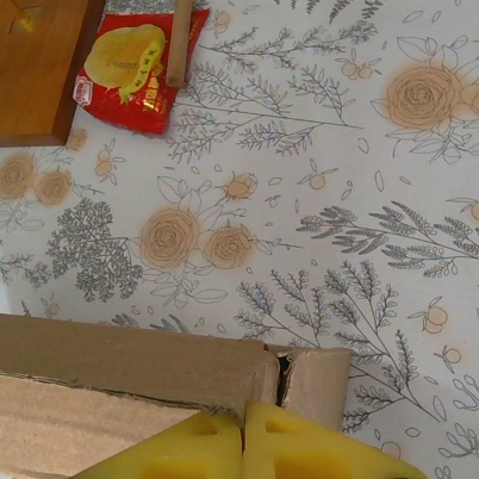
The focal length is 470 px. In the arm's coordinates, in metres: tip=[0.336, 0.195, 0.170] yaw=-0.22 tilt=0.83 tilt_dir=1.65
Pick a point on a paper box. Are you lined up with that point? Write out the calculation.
Paper box: at (38, 398)
Going straight down, the gripper lands at: (336, 422)
Gap right in the image ≈ -0.045 m
Gap up in the image ≈ 0.006 m
Image right, in the arm's axes = (cos(yaw), sin(yaw)) = (cos(-0.22), sin(-0.22)) = (0.976, -0.218)
Image up, in the arm's axes = (-sin(yaw), cos(yaw)) = (0.218, 0.976)
Move = gap right × image right + gap up × image up = -0.045 × (0.976, -0.218) + 0.006 × (0.218, 0.976) = (-0.043, 0.016) m
Target = tip + move = (0.336, 0.195) + (-0.043, 0.016) = (0.293, 0.211) m
Distance to move = √((-0.043)² + 0.016²) = 0.046 m
Lined up (within 0.02 m)? 0.046 ≥ 0.02, so no
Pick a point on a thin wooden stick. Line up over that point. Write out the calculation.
Thin wooden stick: at (174, 55)
Going straight down, the gripper lands at: (336, 422)
Gap right in the image ≈ -0.084 m
Gap up in the image ≈ 0.231 m
Image right, in the arm's axes = (cos(yaw), sin(yaw)) = (cos(-0.22), sin(-0.22)) = (0.976, -0.218)
Image up, in the arm's axes = (-sin(yaw), cos(yaw)) = (0.218, 0.976)
Move = gap right × image right + gap up × image up = -0.084 × (0.976, -0.218) + 0.231 × (0.218, 0.976) = (-0.032, 0.244) m
Target = tip + move = (0.336, 0.195) + (-0.032, 0.244) = (0.304, 0.439) m
Distance to move = √((-0.032)² + 0.244²) = 0.246 m
Lined up before the move (within 0.02 m)? 0.246 ≥ 0.02, so no
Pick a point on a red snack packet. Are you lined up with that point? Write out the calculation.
Red snack packet: at (129, 98)
Going straight down, the gripper lands at: (336, 422)
Gap right in the image ≈ -0.117 m
Gap up in the image ≈ 0.206 m
Image right, in the arm's axes = (cos(yaw), sin(yaw)) = (cos(-0.22), sin(-0.22)) = (0.976, -0.218)
Image up, in the arm's axes = (-sin(yaw), cos(yaw)) = (0.218, 0.976)
Move = gap right × image right + gap up × image up = -0.117 × (0.976, -0.218) + 0.206 × (0.218, 0.976) = (-0.069, 0.227) m
Target = tip + move = (0.336, 0.195) + (-0.069, 0.227) = (0.267, 0.422) m
Distance to move = √((-0.069)² + 0.227²) = 0.237 m
Lined up (within 0.02 m)? 0.237 ≥ 0.02, so no
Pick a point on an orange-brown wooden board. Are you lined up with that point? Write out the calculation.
Orange-brown wooden board: at (10, 94)
Going straight down, the gripper lands at: (336, 422)
Gap right in the image ≈ -0.223 m
Gap up in the image ≈ 0.238 m
Image right, in the arm's axes = (cos(yaw), sin(yaw)) = (cos(-0.22), sin(-0.22)) = (0.976, -0.218)
Image up, in the arm's axes = (-sin(yaw), cos(yaw)) = (0.218, 0.976)
Move = gap right × image right + gap up × image up = -0.223 × (0.976, -0.218) + 0.238 × (0.218, 0.976) = (-0.166, 0.281) m
Target = tip + move = (0.336, 0.195) + (-0.166, 0.281) = (0.170, 0.476) m
Distance to move = √((-0.166)² + 0.281²) = 0.326 m
Lined up (within 0.02 m)? 0.326 ≥ 0.02, so no
